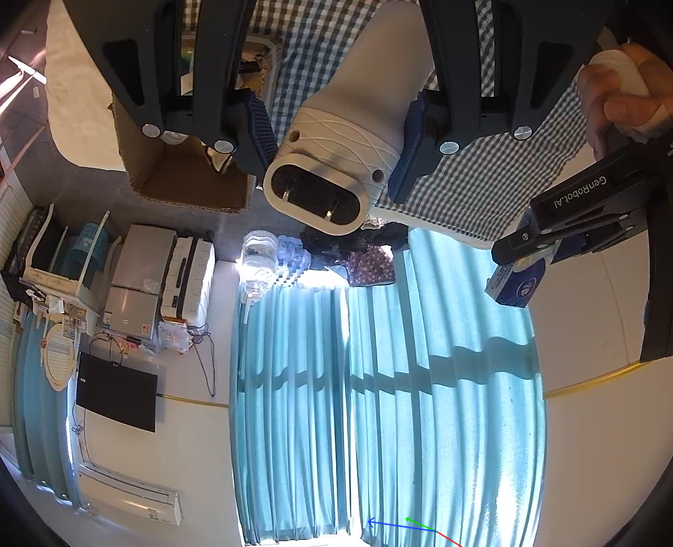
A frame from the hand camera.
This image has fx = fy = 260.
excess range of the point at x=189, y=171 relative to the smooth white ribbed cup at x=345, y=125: 1.1 feet.
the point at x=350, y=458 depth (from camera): 5.3 feet.
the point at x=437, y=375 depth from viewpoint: 3.6 feet.
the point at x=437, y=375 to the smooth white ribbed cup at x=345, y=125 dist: 4.2 feet.
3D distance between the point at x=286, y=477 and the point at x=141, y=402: 3.9 feet.
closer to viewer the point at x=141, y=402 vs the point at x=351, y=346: The point at x=141, y=402.
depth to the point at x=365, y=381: 5.8 feet.
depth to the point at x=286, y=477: 4.8 feet.
